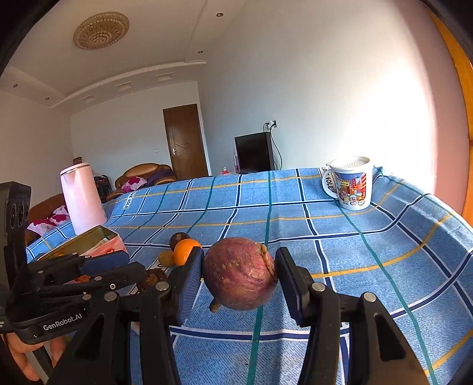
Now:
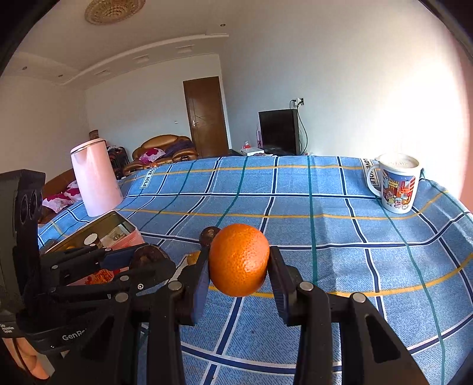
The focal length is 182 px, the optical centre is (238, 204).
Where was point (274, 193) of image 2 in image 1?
[237, 206]
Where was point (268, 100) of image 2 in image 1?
[243, 125]
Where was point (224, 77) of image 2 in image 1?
[202, 104]
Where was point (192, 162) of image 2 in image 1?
[167, 184]
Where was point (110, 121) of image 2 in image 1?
[93, 148]
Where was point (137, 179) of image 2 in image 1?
[119, 202]
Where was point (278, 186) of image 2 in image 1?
[242, 199]
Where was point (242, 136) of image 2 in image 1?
[220, 162]
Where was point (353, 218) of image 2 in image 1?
[308, 218]
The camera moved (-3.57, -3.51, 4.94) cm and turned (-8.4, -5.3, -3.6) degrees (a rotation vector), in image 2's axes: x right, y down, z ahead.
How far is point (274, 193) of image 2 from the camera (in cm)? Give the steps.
In image 1: (237, 206)
Lens distortion: small
With the camera's turn undone = (237, 206) rotated by (8.4, 5.3, 3.6) degrees = (255, 180)
Disparity in x = 255 − 274 = -19 px
Pixels from centre = 255 − 238 = 17 px
Depth = (focal length × move right − pixels from centre × move ahead) / disparity = (182 × (-3.57) − 17 × 4.94) / (-19) = (-649.74 − 83.98) / (-19) = -733.72 / (-19) = 38.6 cm
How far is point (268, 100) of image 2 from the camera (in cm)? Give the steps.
In image 1: (243, 125)
Lens distortion: too large to triangulate
Depth ≈ 207.0 cm
